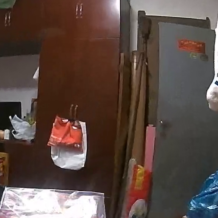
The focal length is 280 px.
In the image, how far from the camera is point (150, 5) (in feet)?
9.646

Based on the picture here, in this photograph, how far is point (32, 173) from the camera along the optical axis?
2.557 m

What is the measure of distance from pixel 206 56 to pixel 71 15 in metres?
1.307

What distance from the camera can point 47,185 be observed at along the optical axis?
2516mm

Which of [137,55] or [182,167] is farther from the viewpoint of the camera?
[137,55]

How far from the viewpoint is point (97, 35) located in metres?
2.488

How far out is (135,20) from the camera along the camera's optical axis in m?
2.948

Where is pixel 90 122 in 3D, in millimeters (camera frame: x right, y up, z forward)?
(-160, -117, 2466)

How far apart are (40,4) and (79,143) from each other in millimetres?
1413

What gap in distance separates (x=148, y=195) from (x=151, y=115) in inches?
29.71

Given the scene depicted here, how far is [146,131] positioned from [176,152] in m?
0.367

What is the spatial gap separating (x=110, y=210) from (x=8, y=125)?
137.5cm

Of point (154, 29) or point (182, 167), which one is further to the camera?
point (154, 29)

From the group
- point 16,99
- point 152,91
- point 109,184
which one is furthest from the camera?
point 16,99

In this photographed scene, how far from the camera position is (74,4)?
8.330ft

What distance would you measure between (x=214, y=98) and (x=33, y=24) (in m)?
2.019

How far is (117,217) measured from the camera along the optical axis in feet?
8.107

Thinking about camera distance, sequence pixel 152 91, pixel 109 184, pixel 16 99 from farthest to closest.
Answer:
1. pixel 16 99
2. pixel 152 91
3. pixel 109 184

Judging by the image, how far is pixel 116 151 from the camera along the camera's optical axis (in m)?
2.437

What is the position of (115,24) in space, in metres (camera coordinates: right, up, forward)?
(0.078, 0.752, 2.461)

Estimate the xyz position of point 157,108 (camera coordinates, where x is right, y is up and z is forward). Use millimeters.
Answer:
(459, 11, 2628)

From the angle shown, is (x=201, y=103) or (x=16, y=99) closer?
(x=201, y=103)

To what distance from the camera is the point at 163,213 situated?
99.82 inches
